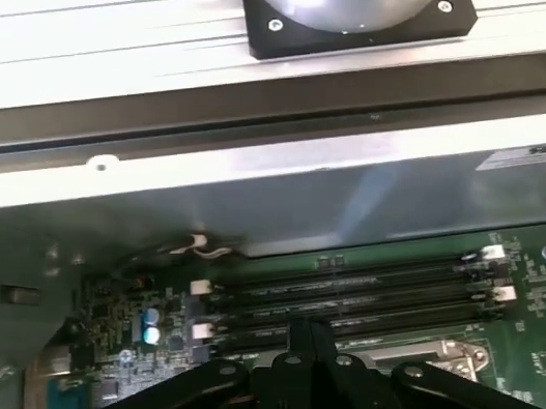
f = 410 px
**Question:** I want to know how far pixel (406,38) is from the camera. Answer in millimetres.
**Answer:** 267

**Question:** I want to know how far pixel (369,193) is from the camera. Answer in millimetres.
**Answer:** 140

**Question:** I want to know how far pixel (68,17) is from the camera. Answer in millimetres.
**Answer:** 284

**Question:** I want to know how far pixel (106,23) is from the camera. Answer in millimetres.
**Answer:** 283

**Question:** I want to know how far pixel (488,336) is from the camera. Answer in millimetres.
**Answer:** 206

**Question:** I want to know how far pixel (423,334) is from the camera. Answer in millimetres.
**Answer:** 205

